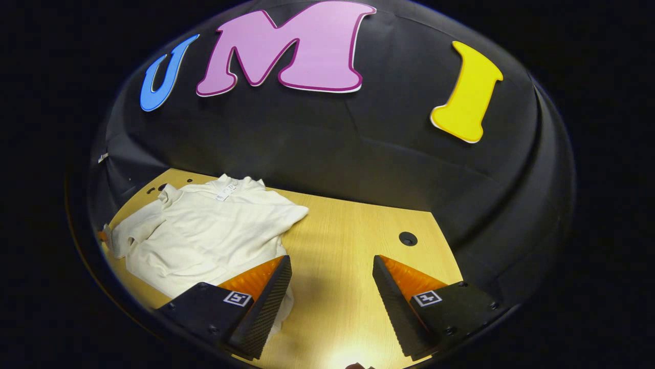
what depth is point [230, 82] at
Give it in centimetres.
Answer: 21.9
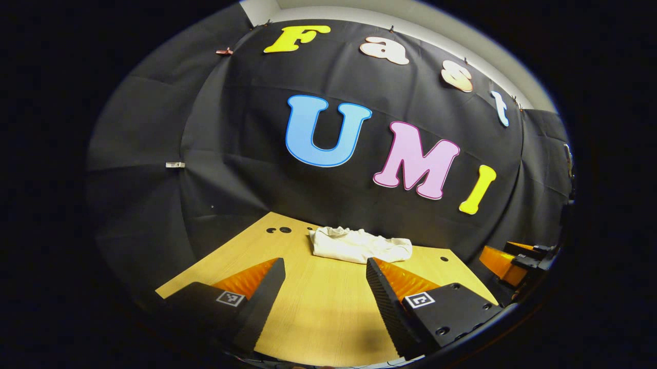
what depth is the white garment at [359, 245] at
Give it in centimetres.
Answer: 66.7
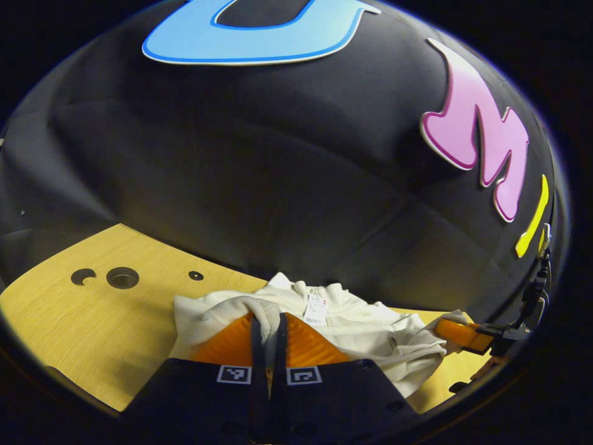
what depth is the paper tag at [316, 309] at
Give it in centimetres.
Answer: 28.4
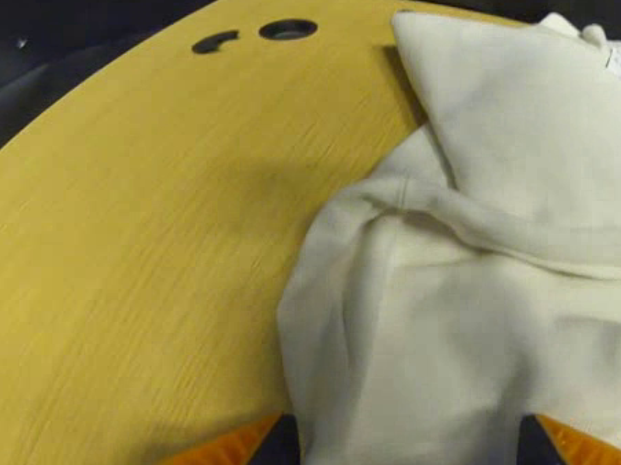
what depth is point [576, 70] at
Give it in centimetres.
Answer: 25.3
